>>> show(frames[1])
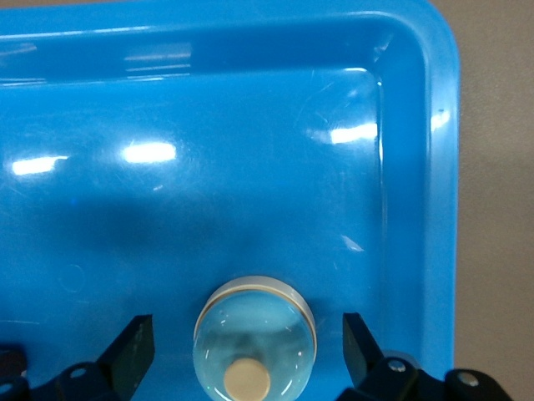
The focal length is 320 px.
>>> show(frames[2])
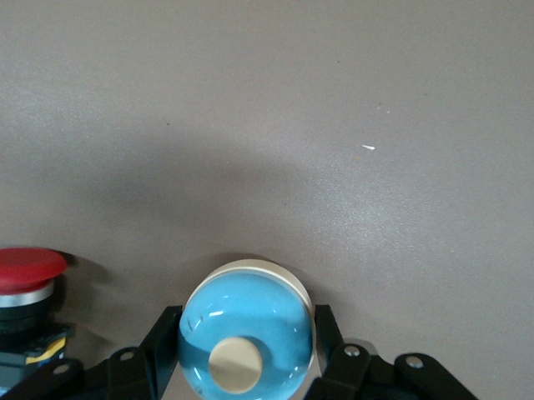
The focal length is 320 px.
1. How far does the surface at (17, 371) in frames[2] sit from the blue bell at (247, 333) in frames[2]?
0.104m.
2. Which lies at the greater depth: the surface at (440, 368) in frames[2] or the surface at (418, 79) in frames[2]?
The surface at (418, 79) in frames[2].
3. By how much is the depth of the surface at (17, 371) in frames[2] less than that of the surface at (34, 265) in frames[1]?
0.044m.
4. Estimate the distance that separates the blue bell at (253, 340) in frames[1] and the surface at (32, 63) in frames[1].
0.171m.
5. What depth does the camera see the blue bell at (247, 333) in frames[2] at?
0.127m.
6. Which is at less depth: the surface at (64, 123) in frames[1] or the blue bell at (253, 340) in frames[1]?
The blue bell at (253, 340) in frames[1].
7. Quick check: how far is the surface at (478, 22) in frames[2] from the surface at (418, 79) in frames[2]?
0.043m.
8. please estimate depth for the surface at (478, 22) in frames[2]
0.166m.
